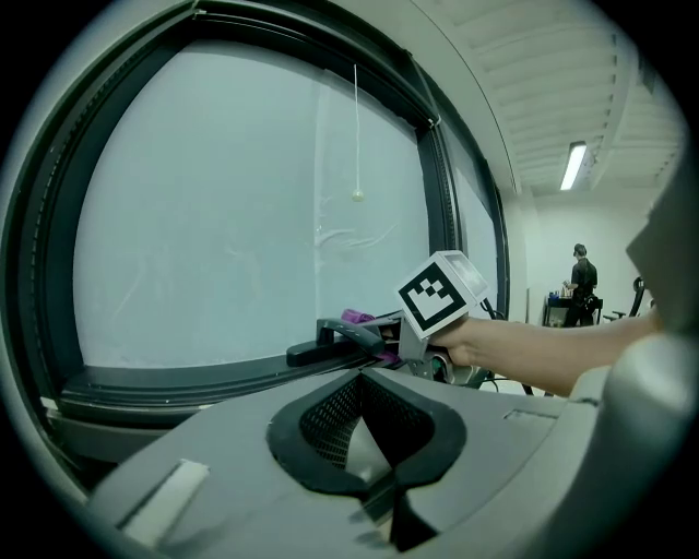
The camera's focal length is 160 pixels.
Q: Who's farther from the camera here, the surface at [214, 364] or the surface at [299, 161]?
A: surface at [299, 161]
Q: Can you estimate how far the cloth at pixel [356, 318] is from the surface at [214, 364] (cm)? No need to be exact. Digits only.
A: 23
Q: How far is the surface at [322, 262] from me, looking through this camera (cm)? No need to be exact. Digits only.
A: 28
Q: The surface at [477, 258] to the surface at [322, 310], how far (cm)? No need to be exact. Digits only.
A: 103
